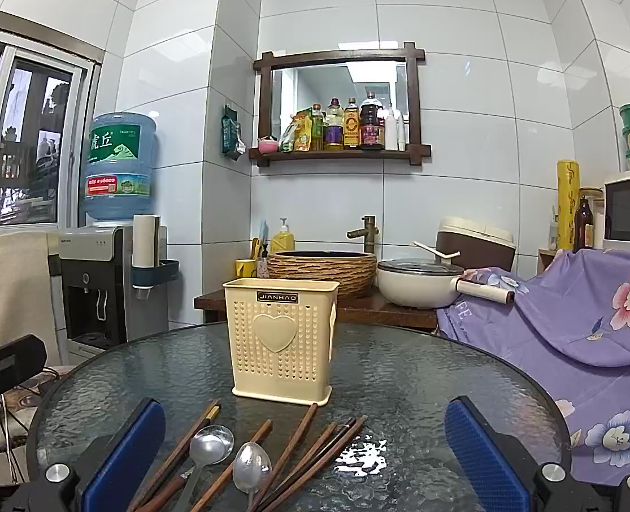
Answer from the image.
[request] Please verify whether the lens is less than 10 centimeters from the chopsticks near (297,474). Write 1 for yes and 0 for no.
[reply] 0
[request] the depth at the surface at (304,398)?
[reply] 42.7 centimeters, roughly.
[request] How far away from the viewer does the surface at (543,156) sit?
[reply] Somewhere near 123.7 centimeters.
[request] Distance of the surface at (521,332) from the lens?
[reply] Maybe 77.7 centimeters.
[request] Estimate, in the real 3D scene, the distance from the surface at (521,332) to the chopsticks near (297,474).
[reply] I'd say 75.3 centimeters.
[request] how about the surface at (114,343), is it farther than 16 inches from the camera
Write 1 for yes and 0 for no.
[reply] 1
